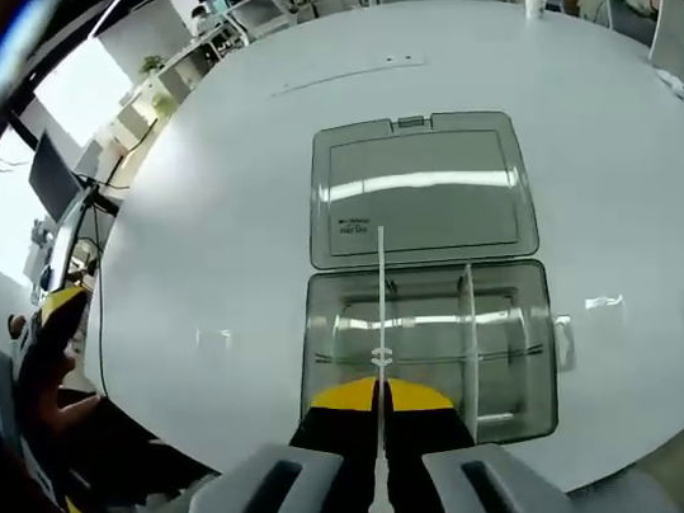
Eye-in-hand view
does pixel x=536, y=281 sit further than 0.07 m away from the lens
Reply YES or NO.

YES

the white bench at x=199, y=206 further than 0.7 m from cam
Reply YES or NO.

NO

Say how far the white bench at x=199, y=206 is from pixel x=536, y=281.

0.406 m

